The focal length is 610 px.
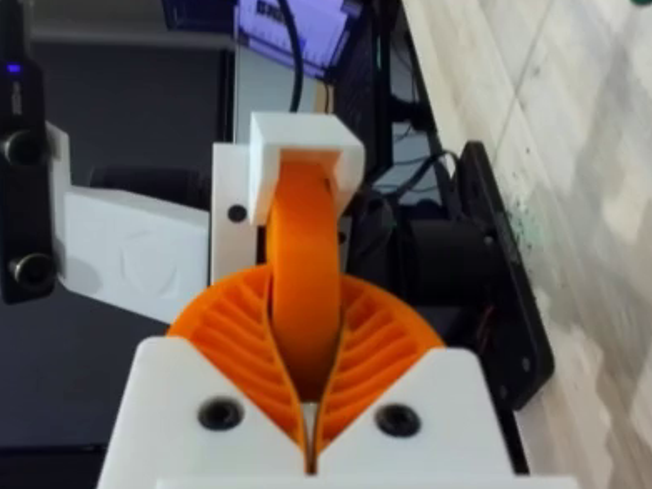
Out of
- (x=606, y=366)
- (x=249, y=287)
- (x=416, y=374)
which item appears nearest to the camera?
(x=416, y=374)

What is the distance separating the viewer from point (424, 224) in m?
0.392

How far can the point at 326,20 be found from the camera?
31.60 inches

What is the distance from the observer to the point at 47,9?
5.724 ft

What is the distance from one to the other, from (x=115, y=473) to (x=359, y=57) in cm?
75.3

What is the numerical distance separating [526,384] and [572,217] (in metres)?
0.099

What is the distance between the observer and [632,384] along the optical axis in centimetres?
27.8

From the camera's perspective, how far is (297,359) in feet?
0.455

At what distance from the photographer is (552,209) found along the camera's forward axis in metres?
0.340

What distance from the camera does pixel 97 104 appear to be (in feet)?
5.610

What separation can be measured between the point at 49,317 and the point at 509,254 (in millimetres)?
1298

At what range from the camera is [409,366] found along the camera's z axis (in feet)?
0.419

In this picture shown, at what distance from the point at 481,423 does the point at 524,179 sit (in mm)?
283

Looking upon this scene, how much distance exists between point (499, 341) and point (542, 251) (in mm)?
67

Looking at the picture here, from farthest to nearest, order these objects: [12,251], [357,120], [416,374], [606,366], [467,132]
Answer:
[357,120]
[467,132]
[606,366]
[12,251]
[416,374]

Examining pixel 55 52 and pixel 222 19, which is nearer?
pixel 222 19

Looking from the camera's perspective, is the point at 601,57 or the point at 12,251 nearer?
the point at 12,251

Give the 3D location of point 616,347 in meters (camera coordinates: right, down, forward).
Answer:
(0.133, 0.048, 0.288)

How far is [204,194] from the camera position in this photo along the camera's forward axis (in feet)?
0.994

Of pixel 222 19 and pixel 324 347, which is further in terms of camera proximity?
pixel 222 19

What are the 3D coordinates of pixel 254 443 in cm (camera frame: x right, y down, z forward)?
(-1.2, 3.4, 10.5)

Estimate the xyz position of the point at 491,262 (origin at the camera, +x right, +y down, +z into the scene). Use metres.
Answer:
(0.101, 0.011, 0.381)

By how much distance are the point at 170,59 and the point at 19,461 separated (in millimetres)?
1162
